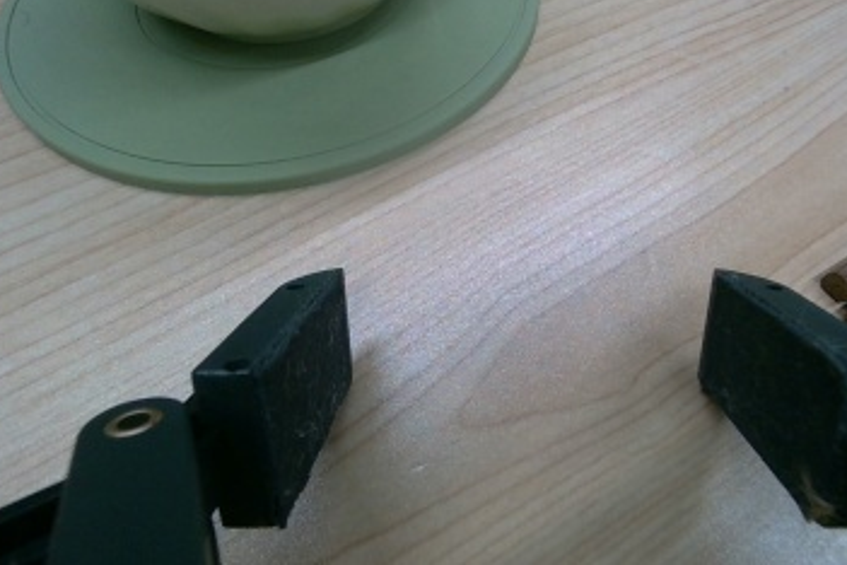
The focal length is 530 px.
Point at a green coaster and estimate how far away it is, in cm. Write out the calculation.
Pixel: (182, 109)
Edge pixels: (3, 89), (498, 89)
Size in the image = 498 - 3 = 495 px
True size: about 13.3 cm
Depth = focal length * true size / size in the image = 530 * 13.3 / 495 = 14.2 cm
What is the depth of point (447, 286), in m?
0.115
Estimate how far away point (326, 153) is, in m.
0.129
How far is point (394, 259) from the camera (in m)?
0.118
